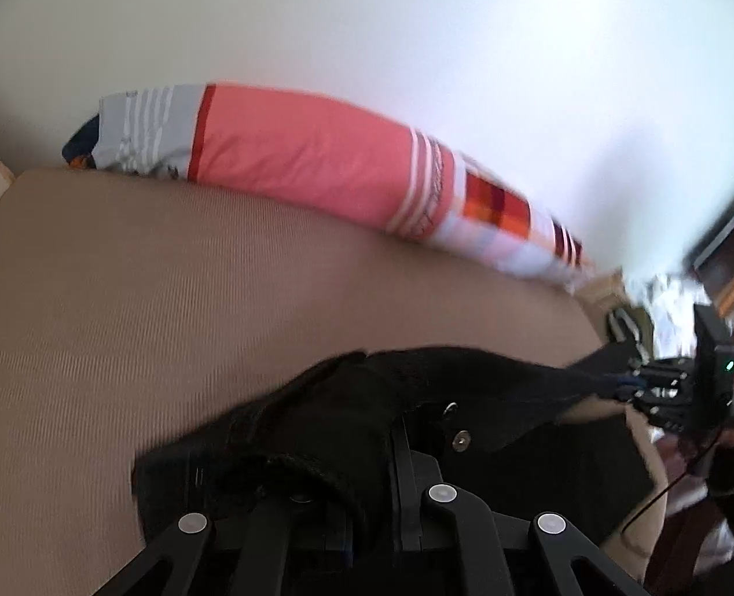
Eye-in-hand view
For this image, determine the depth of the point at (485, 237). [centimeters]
57.6 centimeters
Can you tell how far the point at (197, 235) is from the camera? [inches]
14.1 inches
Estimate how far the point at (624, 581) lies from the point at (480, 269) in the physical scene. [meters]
0.639 meters
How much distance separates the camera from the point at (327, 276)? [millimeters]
417 millimeters
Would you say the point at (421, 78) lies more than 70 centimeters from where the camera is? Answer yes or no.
no
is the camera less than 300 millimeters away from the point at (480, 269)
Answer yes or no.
no
